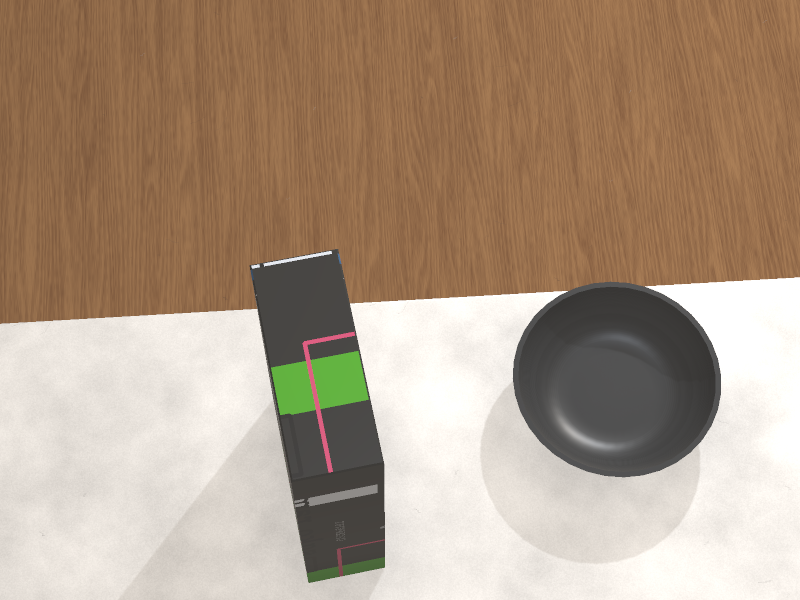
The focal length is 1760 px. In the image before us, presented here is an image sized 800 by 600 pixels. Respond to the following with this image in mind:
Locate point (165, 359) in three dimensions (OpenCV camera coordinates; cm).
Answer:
(-12.8, 3.3, 96.2)

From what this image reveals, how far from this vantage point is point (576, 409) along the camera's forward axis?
94.8 cm

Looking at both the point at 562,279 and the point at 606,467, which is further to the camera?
the point at 562,279

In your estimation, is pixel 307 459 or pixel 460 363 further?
pixel 460 363

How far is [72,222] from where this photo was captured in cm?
191.4

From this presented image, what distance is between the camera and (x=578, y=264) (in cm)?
189.8

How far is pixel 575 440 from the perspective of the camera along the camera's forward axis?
938 mm

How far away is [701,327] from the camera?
0.94 m

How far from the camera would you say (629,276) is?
74.53 inches

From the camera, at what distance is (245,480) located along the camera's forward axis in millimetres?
936

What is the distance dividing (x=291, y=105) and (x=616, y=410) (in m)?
1.09

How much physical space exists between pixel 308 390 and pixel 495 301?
23.3 centimetres

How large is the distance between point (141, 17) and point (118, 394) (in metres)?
1.14

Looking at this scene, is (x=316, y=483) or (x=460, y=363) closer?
(x=316, y=483)

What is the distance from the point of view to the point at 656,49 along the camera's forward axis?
200.5cm

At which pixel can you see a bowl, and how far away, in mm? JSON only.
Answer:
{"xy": [617, 379], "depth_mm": 955}

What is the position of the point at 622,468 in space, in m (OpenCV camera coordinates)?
(0.116, 0.088, 0.921)

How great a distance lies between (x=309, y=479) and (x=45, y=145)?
4.180ft
